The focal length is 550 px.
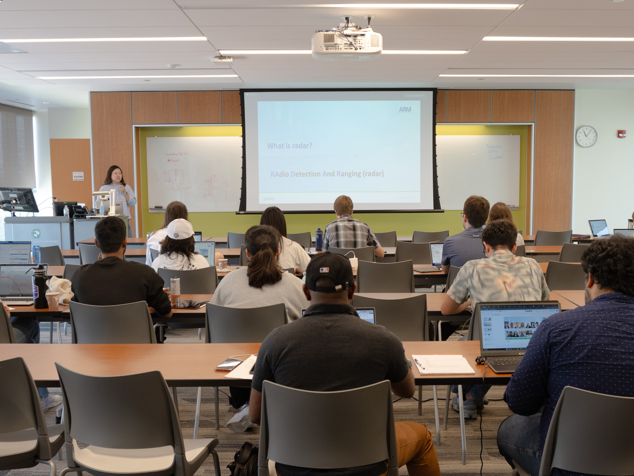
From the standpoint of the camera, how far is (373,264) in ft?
13.9

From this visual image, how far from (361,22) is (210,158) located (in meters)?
5.01

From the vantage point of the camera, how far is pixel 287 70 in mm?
7148

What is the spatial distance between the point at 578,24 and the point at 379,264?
2840 mm

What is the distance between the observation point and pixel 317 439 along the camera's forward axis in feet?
5.60

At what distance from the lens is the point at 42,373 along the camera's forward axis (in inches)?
90.0

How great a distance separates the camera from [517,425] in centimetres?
206

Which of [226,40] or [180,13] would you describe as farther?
[226,40]

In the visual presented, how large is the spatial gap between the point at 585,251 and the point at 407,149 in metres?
6.70

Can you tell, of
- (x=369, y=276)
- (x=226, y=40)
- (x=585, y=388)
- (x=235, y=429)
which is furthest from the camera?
(x=226, y=40)

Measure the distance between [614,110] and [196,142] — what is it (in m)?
6.96

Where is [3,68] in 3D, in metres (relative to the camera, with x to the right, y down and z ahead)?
(-3.89, -2.11, 7.00)

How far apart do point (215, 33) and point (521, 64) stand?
380cm

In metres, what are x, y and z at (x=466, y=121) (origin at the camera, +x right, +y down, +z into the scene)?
(2.42, -1.87, 8.78)

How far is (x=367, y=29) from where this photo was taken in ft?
14.7

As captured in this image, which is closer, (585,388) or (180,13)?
(585,388)

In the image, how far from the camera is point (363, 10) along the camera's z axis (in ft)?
14.4

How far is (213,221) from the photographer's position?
9386 mm

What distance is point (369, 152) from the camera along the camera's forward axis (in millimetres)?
8436

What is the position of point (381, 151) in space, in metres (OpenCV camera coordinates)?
(0.99, -1.32, 8.42)

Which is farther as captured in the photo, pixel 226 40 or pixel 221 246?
pixel 221 246

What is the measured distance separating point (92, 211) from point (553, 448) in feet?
24.7

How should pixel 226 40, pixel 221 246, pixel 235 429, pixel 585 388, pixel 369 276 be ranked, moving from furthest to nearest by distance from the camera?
pixel 221 246 > pixel 226 40 > pixel 369 276 > pixel 235 429 > pixel 585 388
